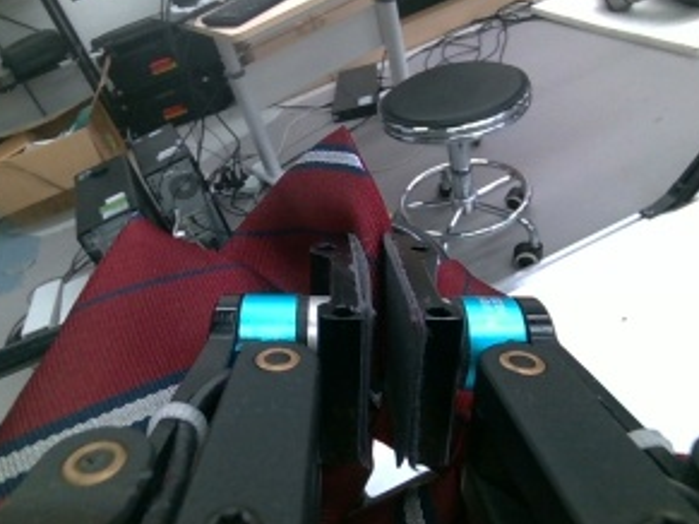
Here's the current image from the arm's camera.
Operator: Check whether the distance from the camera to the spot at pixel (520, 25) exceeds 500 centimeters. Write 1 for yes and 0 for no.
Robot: 0
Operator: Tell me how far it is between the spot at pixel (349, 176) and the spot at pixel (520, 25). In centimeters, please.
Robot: approx. 265.8 centimeters
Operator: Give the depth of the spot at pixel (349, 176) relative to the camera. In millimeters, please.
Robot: approx. 123 millimeters
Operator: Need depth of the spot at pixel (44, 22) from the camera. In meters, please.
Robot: approx. 2.354 meters
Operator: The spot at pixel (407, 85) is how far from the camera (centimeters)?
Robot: approx. 119.9 centimeters
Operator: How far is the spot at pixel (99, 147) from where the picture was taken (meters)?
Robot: approx. 2.057 meters
